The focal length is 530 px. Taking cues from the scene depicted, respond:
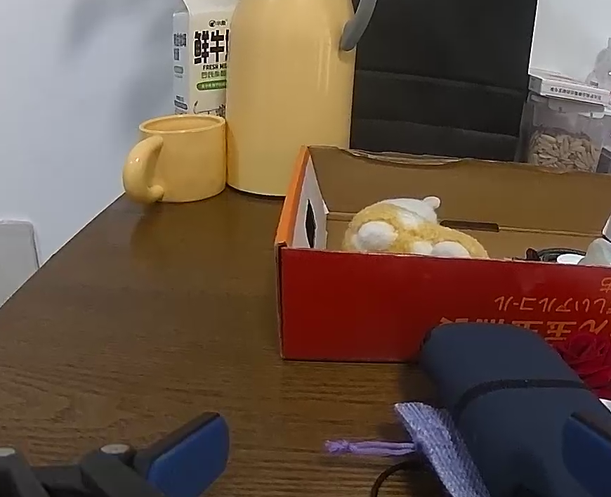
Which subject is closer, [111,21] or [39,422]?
[39,422]

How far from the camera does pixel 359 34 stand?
49.2cm

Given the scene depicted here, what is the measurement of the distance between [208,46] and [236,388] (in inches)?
17.48

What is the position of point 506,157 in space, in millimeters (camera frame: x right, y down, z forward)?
(260, -122, 646)

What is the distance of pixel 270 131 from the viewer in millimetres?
530

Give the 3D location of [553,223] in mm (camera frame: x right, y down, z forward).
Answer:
(247, -28, 485)

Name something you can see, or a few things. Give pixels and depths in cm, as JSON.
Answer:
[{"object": "yellow plush toy", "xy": [415, 228], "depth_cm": 34.5}, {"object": "navy pouch", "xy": [505, 400], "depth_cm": 19.0}, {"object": "yellow jug", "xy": [293, 64], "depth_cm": 50.3}, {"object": "purple bag", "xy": [455, 472], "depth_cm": 17.8}, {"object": "red box", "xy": [470, 310], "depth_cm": 27.4}]

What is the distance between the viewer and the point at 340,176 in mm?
480

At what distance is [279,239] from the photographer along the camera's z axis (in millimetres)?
274

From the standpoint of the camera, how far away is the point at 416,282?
10.53 inches

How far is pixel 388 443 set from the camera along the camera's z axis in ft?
0.750

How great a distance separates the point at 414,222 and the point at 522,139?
40.6 cm

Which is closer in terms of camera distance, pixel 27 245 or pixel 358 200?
pixel 358 200

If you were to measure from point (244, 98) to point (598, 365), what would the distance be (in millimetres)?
422

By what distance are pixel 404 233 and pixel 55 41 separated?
0.742m

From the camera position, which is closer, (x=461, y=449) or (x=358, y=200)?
(x=461, y=449)

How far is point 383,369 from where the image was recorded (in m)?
0.292

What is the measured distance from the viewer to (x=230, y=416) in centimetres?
25.8
